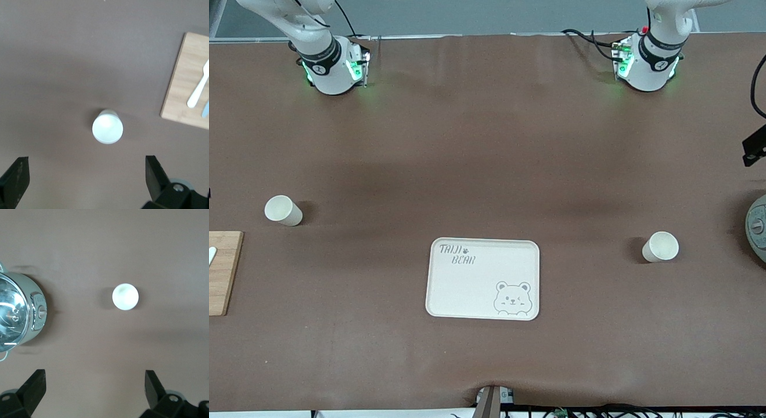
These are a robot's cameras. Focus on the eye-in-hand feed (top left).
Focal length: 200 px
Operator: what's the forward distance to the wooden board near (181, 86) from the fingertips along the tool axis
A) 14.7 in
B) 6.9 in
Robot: A)
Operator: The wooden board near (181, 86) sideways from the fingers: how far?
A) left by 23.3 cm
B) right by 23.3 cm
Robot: B)
